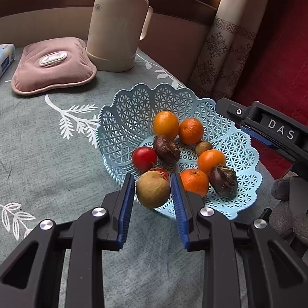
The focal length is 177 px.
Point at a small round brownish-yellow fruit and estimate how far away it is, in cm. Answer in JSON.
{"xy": [153, 192], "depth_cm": 10.8}
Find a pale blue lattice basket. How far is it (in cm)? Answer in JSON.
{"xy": [126, 113], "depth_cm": 24.1}
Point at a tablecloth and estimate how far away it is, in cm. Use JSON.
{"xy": [11, 145], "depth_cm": 18.3}
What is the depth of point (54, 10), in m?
0.38
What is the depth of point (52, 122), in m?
0.23
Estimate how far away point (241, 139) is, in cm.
24.9
